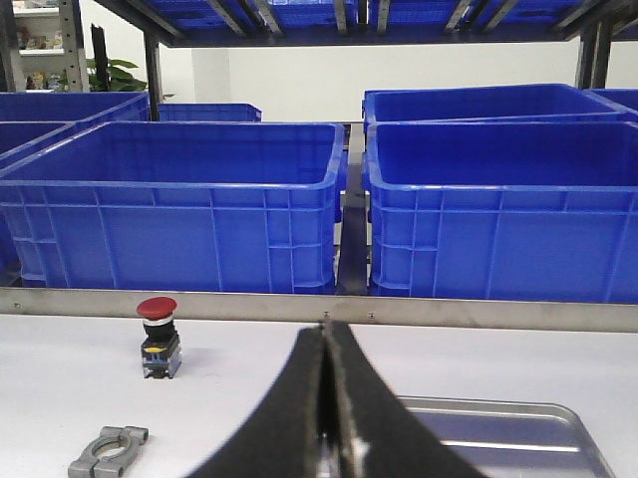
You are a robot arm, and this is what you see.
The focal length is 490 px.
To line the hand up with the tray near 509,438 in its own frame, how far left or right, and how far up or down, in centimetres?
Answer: 15.5 centimetres right, 23.6 centimetres down.
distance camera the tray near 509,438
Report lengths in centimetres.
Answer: 40.9 centimetres.
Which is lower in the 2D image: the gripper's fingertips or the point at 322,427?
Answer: The point at 322,427.
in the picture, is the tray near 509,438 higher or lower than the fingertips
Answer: Lower.
